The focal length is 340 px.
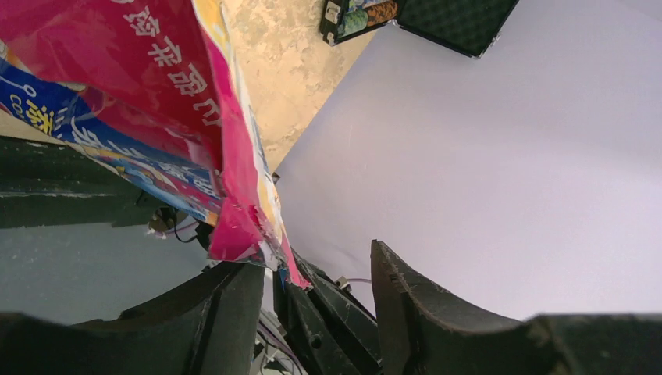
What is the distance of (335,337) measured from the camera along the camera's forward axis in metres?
0.271

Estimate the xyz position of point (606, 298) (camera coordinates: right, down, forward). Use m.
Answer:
(0.531, 0.212, 0.650)

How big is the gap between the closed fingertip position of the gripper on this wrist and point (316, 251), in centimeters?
69.5

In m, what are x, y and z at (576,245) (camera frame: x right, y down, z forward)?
(0.486, 0.111, 0.671)

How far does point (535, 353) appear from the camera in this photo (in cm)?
3.6

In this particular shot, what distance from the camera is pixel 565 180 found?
682mm

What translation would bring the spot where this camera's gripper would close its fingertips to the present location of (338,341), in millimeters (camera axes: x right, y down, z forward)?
(10, 97, 121)

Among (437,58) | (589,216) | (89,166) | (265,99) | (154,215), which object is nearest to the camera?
(89,166)

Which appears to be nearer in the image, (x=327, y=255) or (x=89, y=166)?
(x=89, y=166)

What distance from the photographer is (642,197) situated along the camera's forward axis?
2.104 feet

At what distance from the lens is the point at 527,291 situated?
0.693 metres

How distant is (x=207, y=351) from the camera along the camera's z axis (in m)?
0.078

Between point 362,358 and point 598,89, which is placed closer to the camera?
point 362,358

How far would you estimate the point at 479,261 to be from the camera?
0.723m

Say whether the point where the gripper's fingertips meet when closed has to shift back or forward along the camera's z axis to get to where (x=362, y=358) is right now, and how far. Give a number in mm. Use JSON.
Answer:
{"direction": "forward", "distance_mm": 117}

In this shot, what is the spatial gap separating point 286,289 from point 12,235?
34.9 centimetres

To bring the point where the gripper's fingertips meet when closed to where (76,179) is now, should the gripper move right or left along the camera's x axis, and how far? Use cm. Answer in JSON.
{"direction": "left", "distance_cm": 30.9}

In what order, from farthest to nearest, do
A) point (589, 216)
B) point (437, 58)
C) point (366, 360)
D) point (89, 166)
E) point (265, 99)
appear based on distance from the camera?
1. point (437, 58)
2. point (589, 216)
3. point (265, 99)
4. point (89, 166)
5. point (366, 360)

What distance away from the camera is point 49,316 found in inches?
20.52

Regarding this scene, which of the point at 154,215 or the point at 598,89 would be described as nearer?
the point at 154,215

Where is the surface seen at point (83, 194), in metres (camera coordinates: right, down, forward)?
(-0.323, 0.005, 0.422)

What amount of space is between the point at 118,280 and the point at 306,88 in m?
0.515

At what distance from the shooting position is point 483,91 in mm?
736

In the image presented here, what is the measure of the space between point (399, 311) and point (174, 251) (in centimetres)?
71.0

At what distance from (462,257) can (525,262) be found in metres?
0.125

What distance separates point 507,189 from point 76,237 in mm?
773

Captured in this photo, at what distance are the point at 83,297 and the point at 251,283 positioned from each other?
0.608 meters
